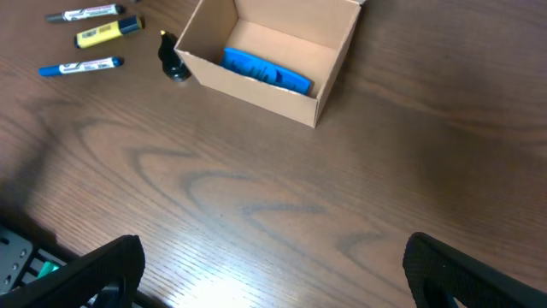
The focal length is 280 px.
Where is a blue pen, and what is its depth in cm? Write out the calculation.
Position in the image: (111, 62)
Edge pixels: (38, 73), (123, 60)
Apparent span = sqrt((123 - 38)^2 + (73 - 60)^2) = 86 px
Actual span: about 14.6 cm
Distance from the camera = focal length * actual span / apparent span = 280 * 14.6 / 86 = 47.5 cm
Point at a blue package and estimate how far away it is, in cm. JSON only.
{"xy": [245, 64], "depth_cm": 41.4}
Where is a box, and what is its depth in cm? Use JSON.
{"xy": [295, 32], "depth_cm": 43.1}
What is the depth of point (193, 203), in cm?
39.5
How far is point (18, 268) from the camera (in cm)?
36.4
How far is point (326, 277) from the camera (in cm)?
35.6
